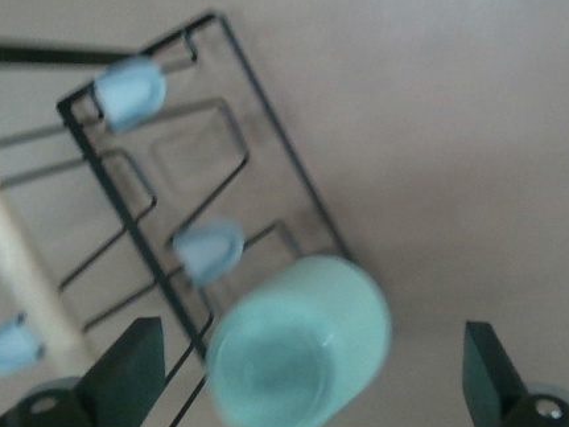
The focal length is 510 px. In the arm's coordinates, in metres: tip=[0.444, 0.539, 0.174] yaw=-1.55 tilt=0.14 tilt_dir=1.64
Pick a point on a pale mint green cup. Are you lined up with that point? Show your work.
Pale mint green cup: at (302, 343)
Where the gripper would land: (370, 202)
Offset right in the picture ~ -0.016 m
Offset up in the picture ~ -0.027 m
Picture right, in the arm's axes = (cos(yaw), sin(yaw)) = (cos(-1.55), sin(-1.55)) = (0.021, -1.000)
Picture up, in the arm's axes = (-sin(yaw), cos(yaw)) = (1.000, 0.021)
Move = offset right * picture right + offset up * picture up = -0.016 * (0.021, -1.000) + (-0.027) * (1.000, 0.021) = (-0.027, 0.015) m
Goal = tip + move = (0.444, 0.539) + (-0.027, 0.015) = (0.417, 0.554) m
Length of the move = sqrt((-0.027)**2 + 0.015**2) = 0.031 m
Lined up (within 0.02 m)? 0.031 >= 0.02, so no
